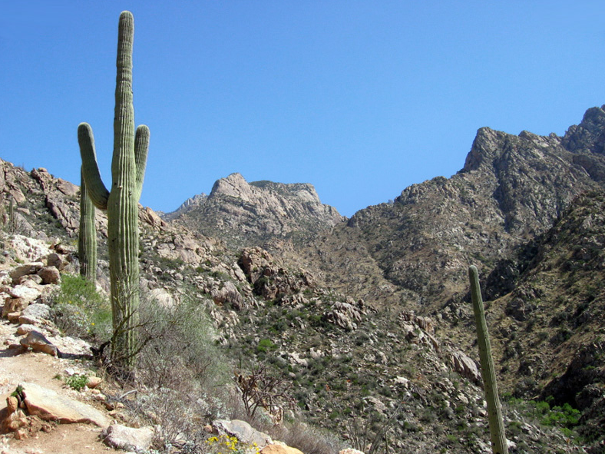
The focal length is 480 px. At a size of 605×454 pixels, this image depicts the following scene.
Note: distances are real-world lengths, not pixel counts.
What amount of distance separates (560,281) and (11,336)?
102 feet

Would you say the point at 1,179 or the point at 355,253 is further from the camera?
the point at 355,253

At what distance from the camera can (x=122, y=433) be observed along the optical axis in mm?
5113

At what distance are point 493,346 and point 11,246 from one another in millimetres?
25282

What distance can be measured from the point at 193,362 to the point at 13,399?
6.13 meters

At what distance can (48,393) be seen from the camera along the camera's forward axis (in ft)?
18.0

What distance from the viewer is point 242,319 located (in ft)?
69.7

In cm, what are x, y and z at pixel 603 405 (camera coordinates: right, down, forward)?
(1216, 721, 1923)

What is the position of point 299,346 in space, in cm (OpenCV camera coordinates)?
(-11, 507, 2013)

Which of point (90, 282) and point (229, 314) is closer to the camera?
point (90, 282)

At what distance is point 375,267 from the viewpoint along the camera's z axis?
45011mm

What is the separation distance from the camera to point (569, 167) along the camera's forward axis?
59448 millimetres

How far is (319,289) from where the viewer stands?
25452 millimetres

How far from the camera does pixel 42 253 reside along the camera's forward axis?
14190 millimetres

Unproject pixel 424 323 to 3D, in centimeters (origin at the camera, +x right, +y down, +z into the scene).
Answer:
(666, 526, 2587)

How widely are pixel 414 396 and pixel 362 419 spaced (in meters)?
3.48

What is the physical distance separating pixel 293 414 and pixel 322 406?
2884mm

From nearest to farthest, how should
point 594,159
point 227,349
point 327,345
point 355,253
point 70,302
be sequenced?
point 70,302, point 227,349, point 327,345, point 355,253, point 594,159

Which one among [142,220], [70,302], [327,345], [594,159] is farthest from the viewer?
[594,159]

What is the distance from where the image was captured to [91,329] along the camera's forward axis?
885cm

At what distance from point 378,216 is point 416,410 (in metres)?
40.6

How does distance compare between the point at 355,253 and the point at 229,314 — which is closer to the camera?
the point at 229,314

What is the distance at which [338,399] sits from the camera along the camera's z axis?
16875 millimetres
